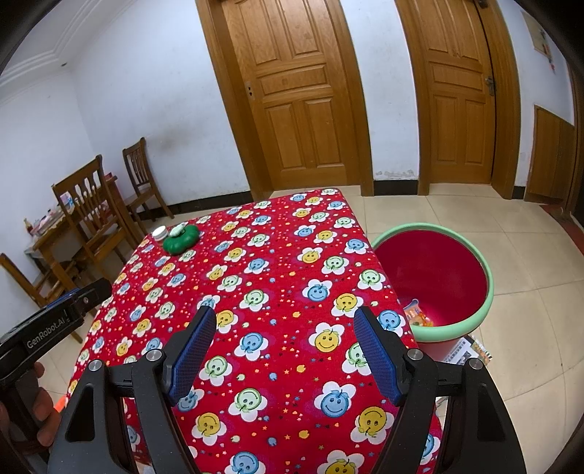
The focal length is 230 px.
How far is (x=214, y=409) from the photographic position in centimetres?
18.4

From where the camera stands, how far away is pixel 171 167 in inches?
72.09

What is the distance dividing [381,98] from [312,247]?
1.339 metres

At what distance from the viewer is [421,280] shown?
1.458 feet

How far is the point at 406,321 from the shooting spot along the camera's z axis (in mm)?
222

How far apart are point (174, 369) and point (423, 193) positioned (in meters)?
1.817

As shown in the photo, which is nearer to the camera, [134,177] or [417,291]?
[417,291]

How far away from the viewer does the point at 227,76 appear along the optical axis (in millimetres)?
1228

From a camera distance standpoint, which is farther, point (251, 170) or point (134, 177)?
point (134, 177)

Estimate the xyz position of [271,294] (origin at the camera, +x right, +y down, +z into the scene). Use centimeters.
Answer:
(-2.2, 6.2, 30.5)

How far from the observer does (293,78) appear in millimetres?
1327

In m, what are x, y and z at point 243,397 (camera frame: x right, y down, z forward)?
(-0.045, 0.153, 0.194)

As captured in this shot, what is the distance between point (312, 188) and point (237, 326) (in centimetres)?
174.3

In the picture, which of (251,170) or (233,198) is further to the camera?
(233,198)

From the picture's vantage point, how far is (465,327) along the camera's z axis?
209 millimetres

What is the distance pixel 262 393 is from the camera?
19.5 centimetres

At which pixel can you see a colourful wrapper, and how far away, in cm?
(417, 314), 45.6 cm

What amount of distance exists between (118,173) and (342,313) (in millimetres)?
2830
